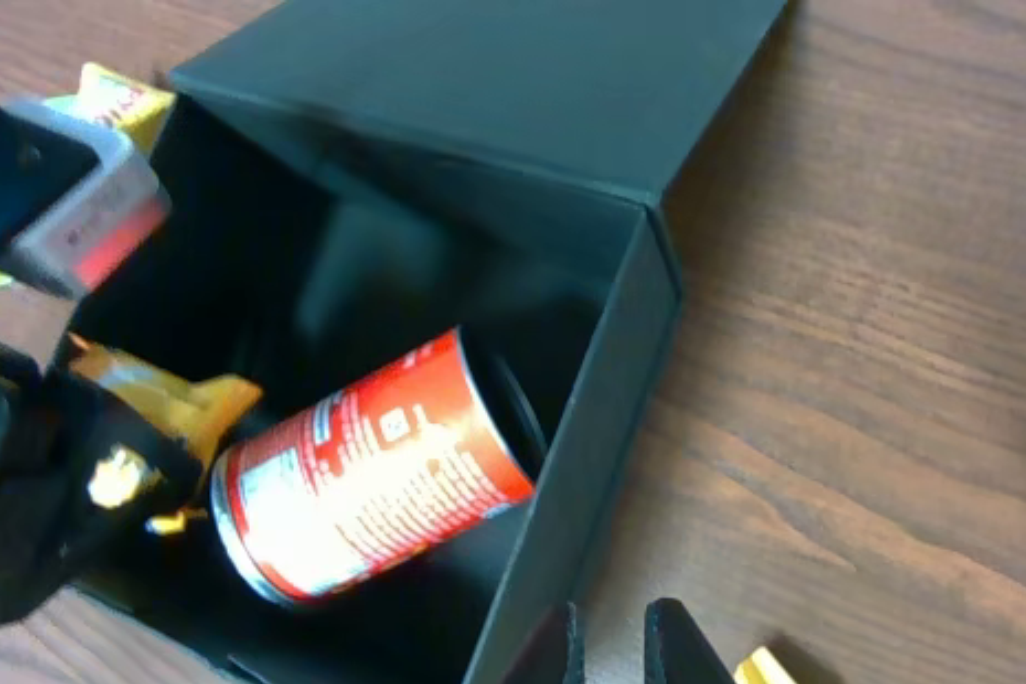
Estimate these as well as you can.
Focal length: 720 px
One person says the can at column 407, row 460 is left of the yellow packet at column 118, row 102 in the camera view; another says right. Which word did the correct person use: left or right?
right
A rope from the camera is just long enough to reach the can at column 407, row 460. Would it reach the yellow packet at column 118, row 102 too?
no
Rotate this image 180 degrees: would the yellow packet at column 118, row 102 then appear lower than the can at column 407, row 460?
yes
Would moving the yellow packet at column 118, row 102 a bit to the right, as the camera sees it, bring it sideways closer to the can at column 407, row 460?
yes
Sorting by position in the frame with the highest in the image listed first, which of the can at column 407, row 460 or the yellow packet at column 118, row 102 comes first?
the yellow packet
